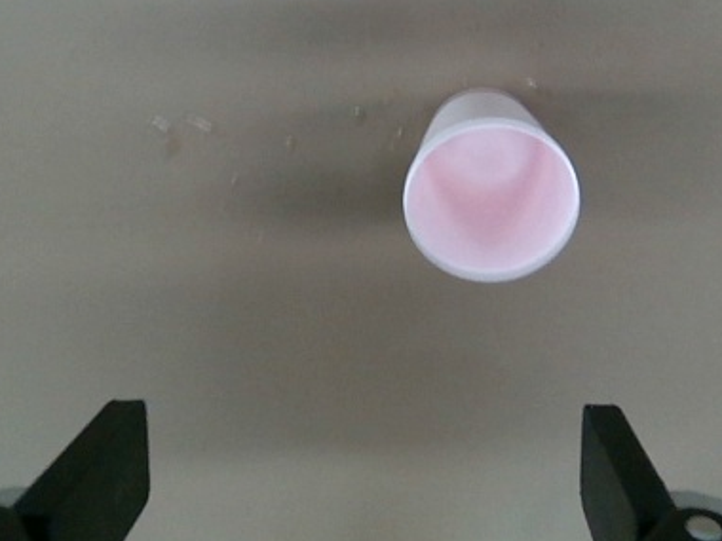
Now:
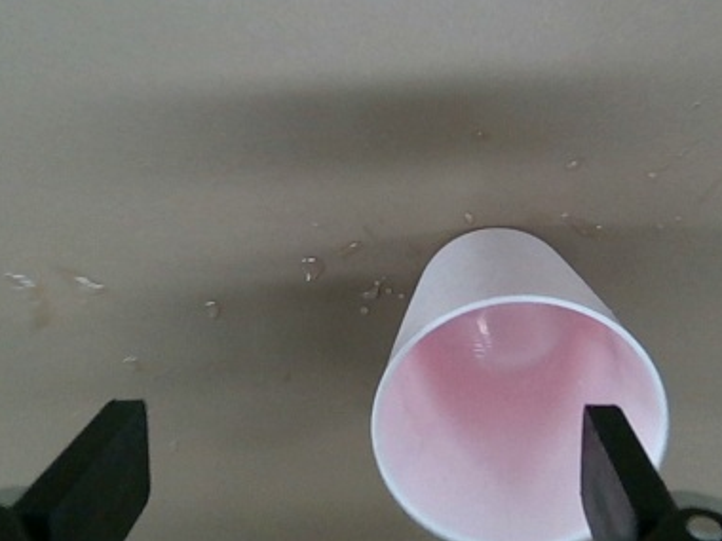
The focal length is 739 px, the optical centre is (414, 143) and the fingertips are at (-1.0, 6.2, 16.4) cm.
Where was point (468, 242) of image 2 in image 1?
[462, 97]
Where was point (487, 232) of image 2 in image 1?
[476, 91]
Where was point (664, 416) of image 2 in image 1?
[576, 204]
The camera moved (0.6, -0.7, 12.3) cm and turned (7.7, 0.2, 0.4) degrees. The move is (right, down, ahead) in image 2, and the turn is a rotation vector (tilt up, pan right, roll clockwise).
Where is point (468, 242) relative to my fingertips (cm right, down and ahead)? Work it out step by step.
Same point in image 1: (462, 97)
Lens distortion: small
Corrected for the turn = (462, 97) rotated by (-7.7, -0.2, -0.4) degrees = (459, 196)
Parallax in y = 196 - 242 = -46 px
Pixels from centre = 196 - 143 = 53 px
Depth = (focal length * move down - pixels from centre * move ahead) / parallax = (739 * (-0.7) - 53 * 12.3) / (-46) = (-517.3 - 651.9) / (-46) = -1169.2 / (-46) = 25.4 cm
Right of the camera = (x - centre x) * depth / focal length = (468 - 414) * 25.4 / 739 = 1.9 cm
Down from the camera = (y - centre y) * depth / focal length = (242 - 143) * 25.4 / 739 = 3.4 cm
Offset = (right, down, depth) - fingertips = (1.9, 3.4, 25.4) - (-1.0, 6.2, 16.4) = (2.9, -2.8, 9.0) cm
Between the fingers? no
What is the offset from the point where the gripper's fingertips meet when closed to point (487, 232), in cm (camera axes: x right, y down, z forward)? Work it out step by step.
Same point in image 1: (476, 91)
Lens distortion: small
Corrected for the turn = (476, 91) rotated by (-7.7, -0.2, -0.4) degrees = (473, 190)
Parallax in y = 190 - 232 = -42 px
Pixels from centre = 190 - 143 = 47 px
Depth = (focal length * move down - pixels from centre * move ahead) / parallax = (739 * (-0.7) - 47 * 12.3) / (-42) = (-517.3 - 578.1) / (-42) = -1095.4 / (-42) = 26.1 cm
Right of the camera = (x - centre x) * depth / focal length = (487 - 414) * 26.1 / 739 = 2.6 cm
Down from the camera = (y - centre y) * depth / focal length = (232 - 143) * 26.1 / 739 = 3.1 cm
Offset = (right, down, depth) - fingertips = (2.6, 3.1, 26.1) - (-1.0, 6.2, 16.4) = (3.6, -3.1, 9.7) cm
Between the fingers? no
